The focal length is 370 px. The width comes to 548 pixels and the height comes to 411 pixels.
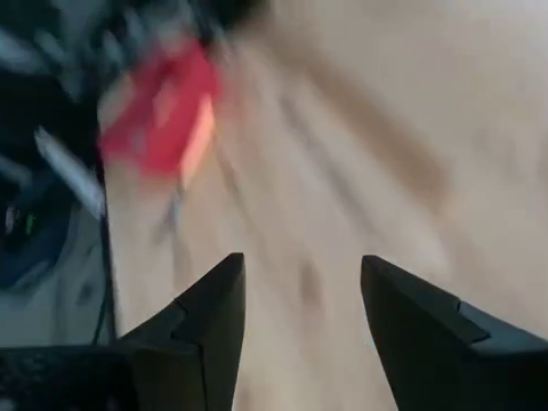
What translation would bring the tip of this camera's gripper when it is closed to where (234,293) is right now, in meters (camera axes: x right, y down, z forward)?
(-0.020, 0.001, -0.027)

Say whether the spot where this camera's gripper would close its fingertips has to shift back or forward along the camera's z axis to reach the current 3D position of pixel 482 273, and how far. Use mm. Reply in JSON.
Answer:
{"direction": "forward", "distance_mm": 141}

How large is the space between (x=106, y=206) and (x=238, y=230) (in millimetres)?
307

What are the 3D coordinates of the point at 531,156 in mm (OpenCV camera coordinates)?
(183, -35, 259)

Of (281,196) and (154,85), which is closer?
(281,196)

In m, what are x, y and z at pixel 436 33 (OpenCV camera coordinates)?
(0.155, -0.163, 0.346)

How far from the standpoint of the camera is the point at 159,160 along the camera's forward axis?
49.8 centimetres

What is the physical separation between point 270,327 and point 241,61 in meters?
0.37

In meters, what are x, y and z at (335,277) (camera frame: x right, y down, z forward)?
(0.052, 0.062, 0.314)

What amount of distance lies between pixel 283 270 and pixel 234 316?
0.27m

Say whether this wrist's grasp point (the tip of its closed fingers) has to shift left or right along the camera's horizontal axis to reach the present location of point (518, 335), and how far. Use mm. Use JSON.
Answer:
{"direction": "right", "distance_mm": 30}

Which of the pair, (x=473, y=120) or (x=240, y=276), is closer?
(x=240, y=276)

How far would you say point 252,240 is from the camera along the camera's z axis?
386 mm

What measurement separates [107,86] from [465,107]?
69.4 cm

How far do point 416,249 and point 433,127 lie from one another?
10.8 centimetres

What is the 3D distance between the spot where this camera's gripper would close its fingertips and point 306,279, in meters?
0.23

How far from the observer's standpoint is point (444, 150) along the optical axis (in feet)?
0.98

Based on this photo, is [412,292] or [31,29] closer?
[412,292]

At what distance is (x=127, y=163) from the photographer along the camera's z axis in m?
0.62

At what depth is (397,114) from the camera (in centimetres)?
33.8

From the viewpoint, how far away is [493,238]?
25.4cm

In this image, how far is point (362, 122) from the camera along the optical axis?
359mm

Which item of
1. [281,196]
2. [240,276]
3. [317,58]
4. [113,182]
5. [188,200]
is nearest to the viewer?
[240,276]

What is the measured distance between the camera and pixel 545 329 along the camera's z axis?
0.22 meters

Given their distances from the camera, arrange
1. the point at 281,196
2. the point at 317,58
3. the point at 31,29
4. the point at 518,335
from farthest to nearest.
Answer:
1. the point at 31,29
2. the point at 317,58
3. the point at 281,196
4. the point at 518,335

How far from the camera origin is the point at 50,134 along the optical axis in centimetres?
60.5

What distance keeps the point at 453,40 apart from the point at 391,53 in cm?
6.0
